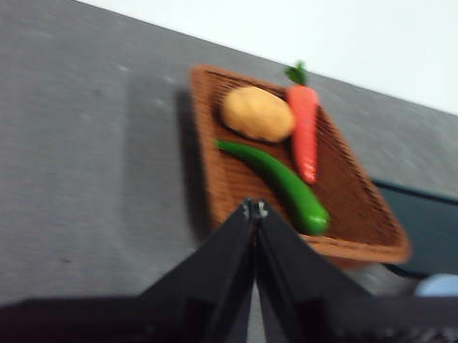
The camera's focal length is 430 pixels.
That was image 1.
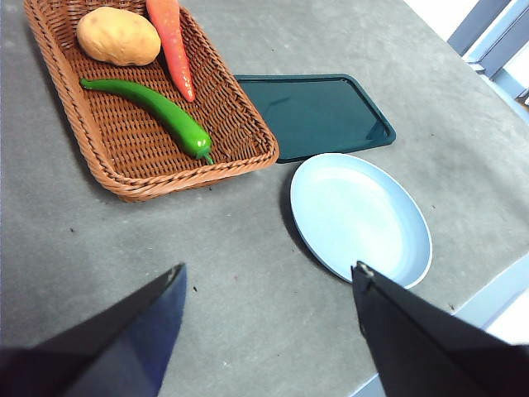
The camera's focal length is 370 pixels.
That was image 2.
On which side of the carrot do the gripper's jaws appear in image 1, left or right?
left
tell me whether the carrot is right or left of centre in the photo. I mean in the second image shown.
left
